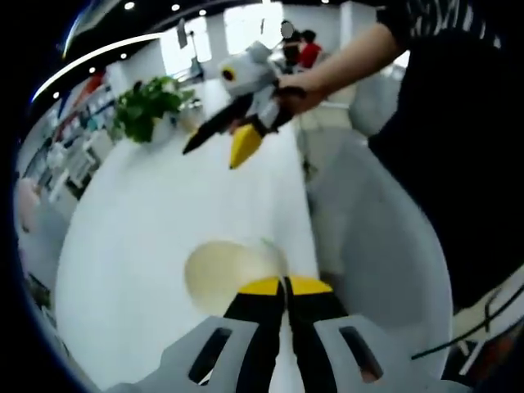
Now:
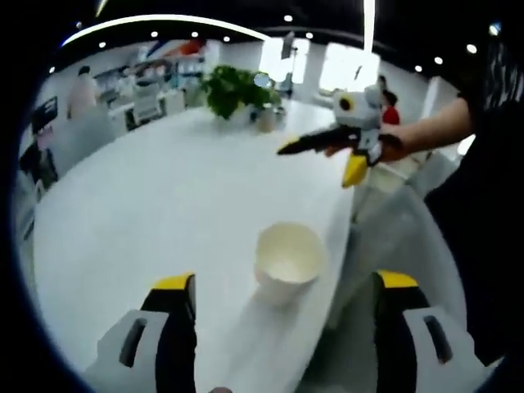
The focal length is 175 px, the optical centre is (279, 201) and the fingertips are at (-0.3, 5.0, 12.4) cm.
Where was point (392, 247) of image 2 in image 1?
[352, 204]
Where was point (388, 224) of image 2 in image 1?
[341, 180]
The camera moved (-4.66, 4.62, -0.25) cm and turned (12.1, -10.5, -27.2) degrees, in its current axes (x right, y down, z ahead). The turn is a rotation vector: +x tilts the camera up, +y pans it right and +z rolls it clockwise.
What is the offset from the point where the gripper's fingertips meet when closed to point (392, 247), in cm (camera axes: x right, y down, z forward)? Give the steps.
Same point in image 1: (352, 204)
Lens distortion: too large to triangulate
Depth ~ 22.8 cm
Right of the camera ~ 17.9 cm
Down from the camera ~ 7.3 cm
Offset = (right, down, depth) - fingertips = (17.9, 7.3, 22.8) - (-0.3, 5.0, 12.4) = (18.2, 2.3, 10.4) cm
If I closed now, would that point be between the fingertips? no
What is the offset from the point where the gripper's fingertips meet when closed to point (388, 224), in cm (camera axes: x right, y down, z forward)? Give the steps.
Same point in image 1: (341, 180)
Lens distortion: too large to triangulate
Depth ~ 26.3 cm
Right of the camera ~ 19.2 cm
Down from the camera ~ 4.1 cm
Offset = (right, down, depth) - fingertips = (19.2, 4.1, 26.3) - (-0.3, 5.0, 12.4) = (19.5, -0.9, 13.9) cm
If I closed now, would that point be between the fingertips? no
